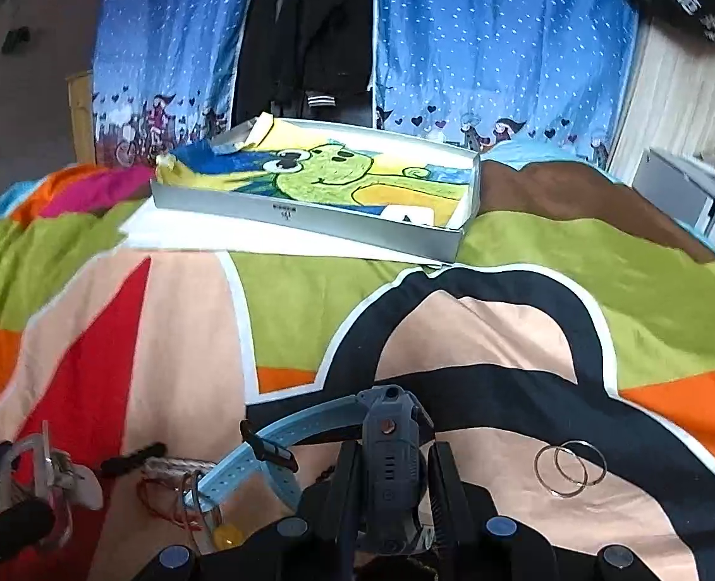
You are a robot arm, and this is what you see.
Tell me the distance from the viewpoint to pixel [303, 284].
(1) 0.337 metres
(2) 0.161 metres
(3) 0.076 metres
(1) 0.337 metres
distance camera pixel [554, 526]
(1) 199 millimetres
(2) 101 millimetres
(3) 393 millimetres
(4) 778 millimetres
(1) 199 millimetres
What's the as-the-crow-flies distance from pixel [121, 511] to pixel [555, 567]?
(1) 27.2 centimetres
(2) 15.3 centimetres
(1) 27.2 centimetres
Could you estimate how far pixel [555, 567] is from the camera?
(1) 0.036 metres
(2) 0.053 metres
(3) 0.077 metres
(2) 0.053 metres
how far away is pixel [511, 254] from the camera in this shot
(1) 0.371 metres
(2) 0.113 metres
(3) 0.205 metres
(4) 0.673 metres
(1) 0.371 metres
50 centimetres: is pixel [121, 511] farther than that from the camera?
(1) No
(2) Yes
(1) No
